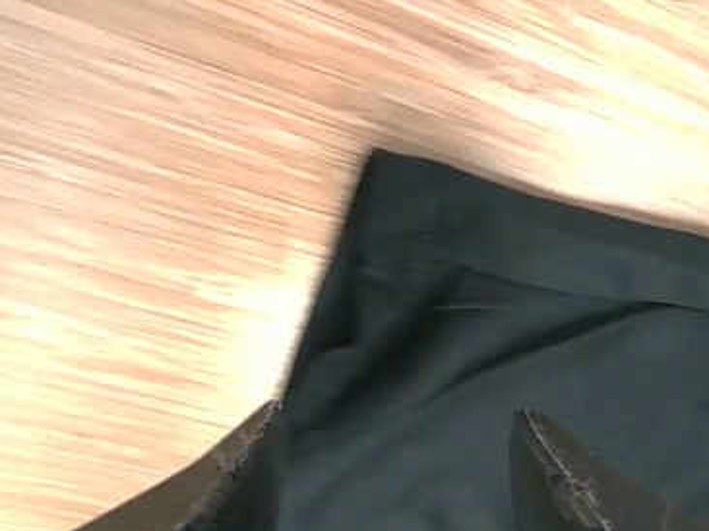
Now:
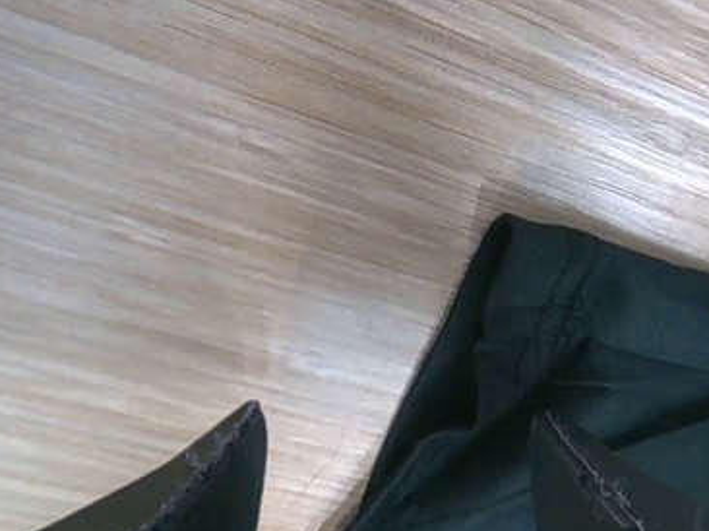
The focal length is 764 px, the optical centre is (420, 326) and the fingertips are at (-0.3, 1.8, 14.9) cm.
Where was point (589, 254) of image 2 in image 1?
[452, 184]
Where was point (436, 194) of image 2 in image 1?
[315, 131]
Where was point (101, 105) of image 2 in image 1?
[17, 53]
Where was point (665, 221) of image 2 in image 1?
[517, 153]
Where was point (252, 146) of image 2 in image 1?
[154, 90]
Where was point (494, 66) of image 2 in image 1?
[357, 15]
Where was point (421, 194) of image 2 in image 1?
[302, 131]
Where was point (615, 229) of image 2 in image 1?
[472, 161]
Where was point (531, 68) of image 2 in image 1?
[389, 16]
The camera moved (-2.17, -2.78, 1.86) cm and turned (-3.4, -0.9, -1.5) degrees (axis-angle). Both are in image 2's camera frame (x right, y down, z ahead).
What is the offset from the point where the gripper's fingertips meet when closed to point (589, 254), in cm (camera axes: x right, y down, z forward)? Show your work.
Same point in image 1: (452, 184)
Lens distortion: small
Corrected for the turn = (452, 184) rotated by (3.4, 0.9, 1.5) degrees = (469, 137)
Shift in x = 469 - 589 = -120 px
Pixels from centre = 469 - 420 = 49 px
Depth = (focal length * move right - pixels from centre * move ahead) / shift = (764 * (-2.17) - 49 * 1.86) / (-120) = (-1657.88 - 91.14) / (-120) = -1749.02 / (-120) = 14.6 cm
Right of the camera = (x - centre x) * depth / focal length = (589 - 420) * 14.6 / 764 = 3.2 cm
Down from the camera = (y - centre y) * depth / focal length = (254 - 326) * 14.6 / 764 = -1.4 cm
From the fingertips = (right, down, depth) - fingertips = (3.2, -1.4, 14.6) - (-0.3, 1.8, 14.9) = (3.5, -3.2, -0.3) cm
If I closed now, would that point be between the fingertips? no
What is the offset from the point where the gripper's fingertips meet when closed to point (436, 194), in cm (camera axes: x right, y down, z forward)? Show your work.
Same point in image 1: (315, 131)
Lens distortion: small
Corrected for the turn = (315, 131) rotated by (3.4, 0.9, 1.5) degrees = (331, 80)
Shift in y = 80 - 194 = -114 px
Pixels from centre = 80 - 326 = -246 px
Depth = (focal length * move down - pixels from centre * move ahead) / shift = (764 * (-2.78) - (-246) * 1.86) / (-114) = (-2123.92 - (-457.56)) / (-114) = -1666.36 / (-114) = 14.6 cm
Right of the camera = (x - centre x) * depth / focal length = (436 - 420) * 14.6 / 764 = 0.3 cm
Down from the camera = (y - centre y) * depth / focal length = (194 - 326) * 14.6 / 764 = -2.5 cm
From the fingertips = (right, down, depth) - fingertips = (0.3, -2.5, 14.6) - (-0.3, 1.8, 14.9) = (0.6, -4.3, -0.3) cm
If I closed now, would that point be between the fingertips? no
